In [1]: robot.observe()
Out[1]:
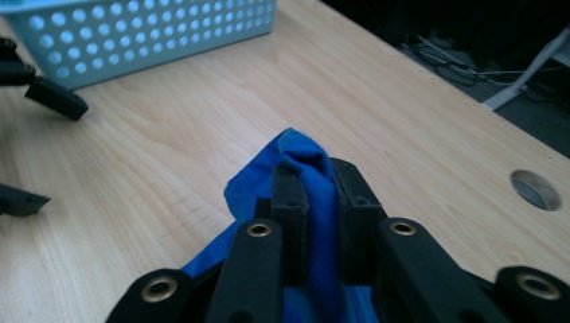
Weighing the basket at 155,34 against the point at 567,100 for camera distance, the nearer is the basket at 155,34.
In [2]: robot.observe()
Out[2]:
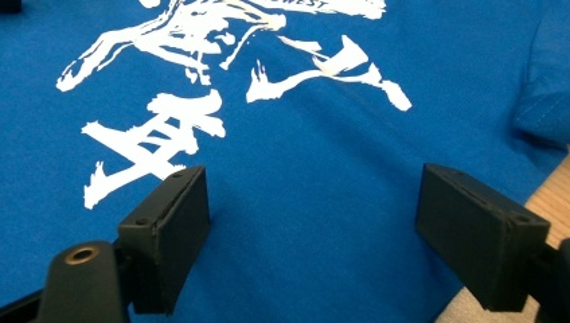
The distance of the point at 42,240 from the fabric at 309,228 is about 0.095 m.
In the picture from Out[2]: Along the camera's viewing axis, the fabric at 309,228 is 0.104 m out.
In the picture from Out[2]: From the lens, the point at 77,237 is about 0.102 m away.
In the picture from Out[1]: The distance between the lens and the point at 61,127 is 0.217 m.
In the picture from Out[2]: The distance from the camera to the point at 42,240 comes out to 0.102 m.
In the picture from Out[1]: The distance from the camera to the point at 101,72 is 0.247 m.
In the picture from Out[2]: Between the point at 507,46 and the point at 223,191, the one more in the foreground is the point at 223,191.
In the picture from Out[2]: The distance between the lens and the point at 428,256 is 0.089 m.
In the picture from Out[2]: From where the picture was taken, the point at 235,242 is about 0.101 m away.
